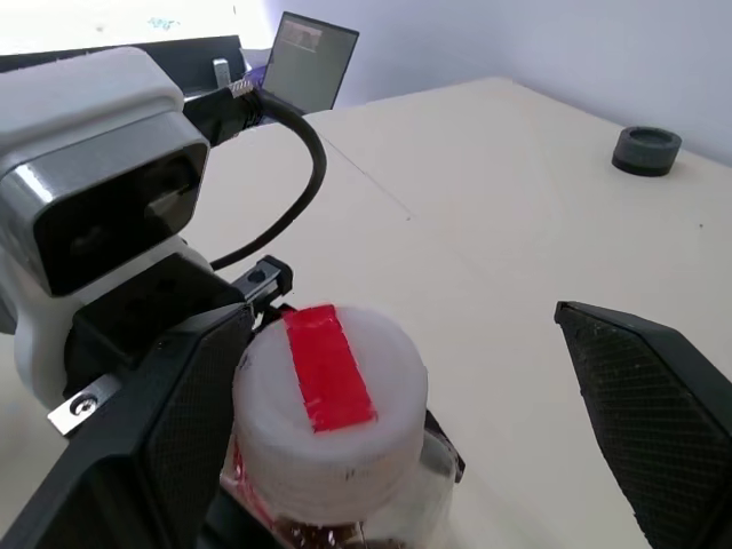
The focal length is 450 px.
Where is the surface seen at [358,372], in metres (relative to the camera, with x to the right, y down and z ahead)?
(-0.001, 0.020, 0.095)

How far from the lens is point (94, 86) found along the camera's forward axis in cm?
9.6

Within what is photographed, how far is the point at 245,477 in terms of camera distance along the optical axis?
0.10 m

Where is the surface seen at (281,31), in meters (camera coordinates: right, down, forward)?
(-0.200, -0.613, 1.128)

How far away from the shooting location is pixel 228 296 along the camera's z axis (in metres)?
0.14

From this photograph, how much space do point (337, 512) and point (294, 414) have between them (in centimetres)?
2.2

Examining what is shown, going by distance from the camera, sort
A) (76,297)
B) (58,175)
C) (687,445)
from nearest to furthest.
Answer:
1. (687,445)
2. (58,175)
3. (76,297)

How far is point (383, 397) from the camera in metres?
0.09

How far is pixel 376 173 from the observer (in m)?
0.56

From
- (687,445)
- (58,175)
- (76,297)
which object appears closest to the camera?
(687,445)

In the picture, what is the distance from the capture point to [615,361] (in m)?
0.08

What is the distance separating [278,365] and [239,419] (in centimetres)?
1.3

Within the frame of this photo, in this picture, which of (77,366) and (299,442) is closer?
(299,442)

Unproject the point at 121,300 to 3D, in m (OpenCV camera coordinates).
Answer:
(-0.068, 0.007, 0.128)

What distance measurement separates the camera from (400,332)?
10.5 cm

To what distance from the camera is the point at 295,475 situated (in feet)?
0.28

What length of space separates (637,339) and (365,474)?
0.05m

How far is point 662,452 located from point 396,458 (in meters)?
0.04

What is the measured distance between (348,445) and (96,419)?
0.141 feet

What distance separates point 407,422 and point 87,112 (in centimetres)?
9.1

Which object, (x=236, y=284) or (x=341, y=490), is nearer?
(x=341, y=490)

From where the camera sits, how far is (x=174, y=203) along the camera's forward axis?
4.68 inches

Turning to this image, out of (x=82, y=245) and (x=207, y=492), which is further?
(x=82, y=245)
